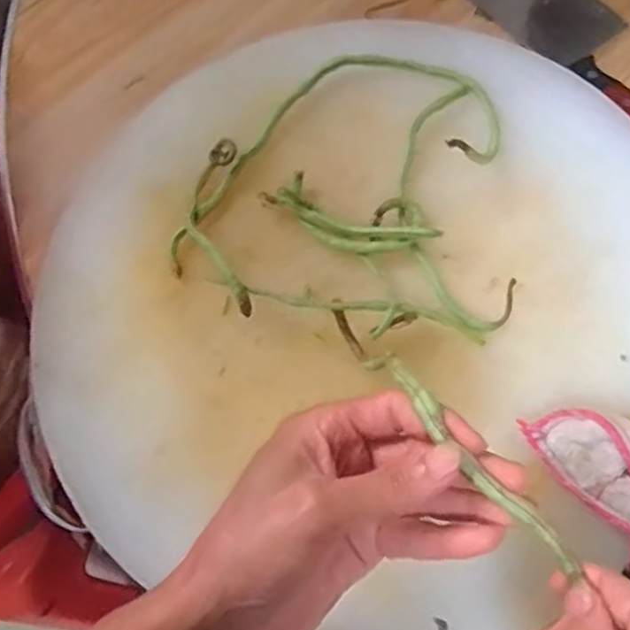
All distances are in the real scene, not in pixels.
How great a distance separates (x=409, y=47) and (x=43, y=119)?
285 millimetres

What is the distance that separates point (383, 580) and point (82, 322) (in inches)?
9.22

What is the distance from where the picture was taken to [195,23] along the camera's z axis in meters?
0.561

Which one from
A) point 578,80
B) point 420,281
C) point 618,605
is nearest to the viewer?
point 618,605

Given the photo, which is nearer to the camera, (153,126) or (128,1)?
(153,126)

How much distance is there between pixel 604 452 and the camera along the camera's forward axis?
0.361 metres

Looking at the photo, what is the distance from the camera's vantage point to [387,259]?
42.2cm

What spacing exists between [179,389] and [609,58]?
15.59 inches

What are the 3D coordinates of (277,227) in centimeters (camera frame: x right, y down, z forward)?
(-2.2, -5.8, 44.6)

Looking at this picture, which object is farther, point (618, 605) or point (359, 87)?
point (359, 87)

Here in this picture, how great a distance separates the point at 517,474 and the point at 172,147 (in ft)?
1.031

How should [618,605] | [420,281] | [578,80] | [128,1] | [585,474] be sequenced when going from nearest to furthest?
[618,605], [585,474], [420,281], [578,80], [128,1]

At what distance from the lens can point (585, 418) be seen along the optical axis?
36.6cm

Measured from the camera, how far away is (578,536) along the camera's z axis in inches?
14.40

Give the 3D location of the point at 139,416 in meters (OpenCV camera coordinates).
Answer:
(-0.099, 0.058, 0.411)

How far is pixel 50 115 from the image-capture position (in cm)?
54.4

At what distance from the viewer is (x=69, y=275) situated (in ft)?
1.464

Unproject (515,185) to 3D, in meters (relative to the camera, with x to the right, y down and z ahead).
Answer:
(0.135, -0.087, 0.436)

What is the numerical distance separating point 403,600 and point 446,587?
0.024 m

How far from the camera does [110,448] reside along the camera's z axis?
40.5 cm

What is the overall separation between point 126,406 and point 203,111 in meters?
0.204

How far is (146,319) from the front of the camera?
1.410ft

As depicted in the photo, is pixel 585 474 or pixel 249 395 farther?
pixel 249 395
